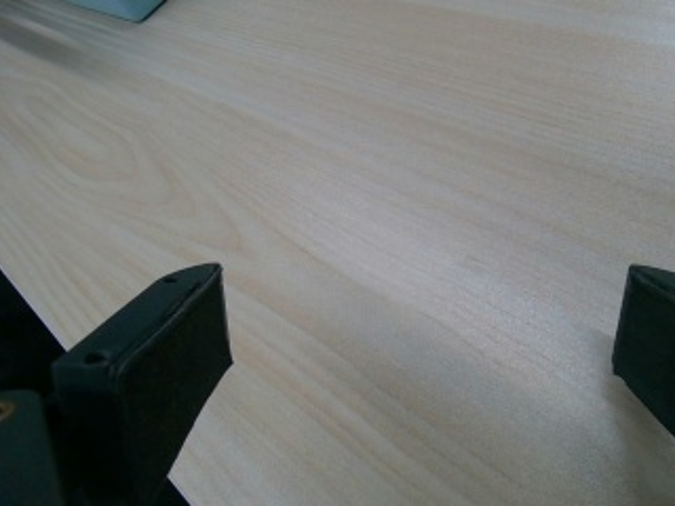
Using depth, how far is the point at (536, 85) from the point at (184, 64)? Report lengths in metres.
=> That's roughly 0.167m.
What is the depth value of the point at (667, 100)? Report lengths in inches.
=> Somewhere near 5.0in.
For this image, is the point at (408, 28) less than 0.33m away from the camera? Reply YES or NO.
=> YES
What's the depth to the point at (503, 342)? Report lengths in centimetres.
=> 11.1cm or so.
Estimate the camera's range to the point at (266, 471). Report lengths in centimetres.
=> Its depth is about 11.8cm.
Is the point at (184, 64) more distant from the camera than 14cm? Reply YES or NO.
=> YES
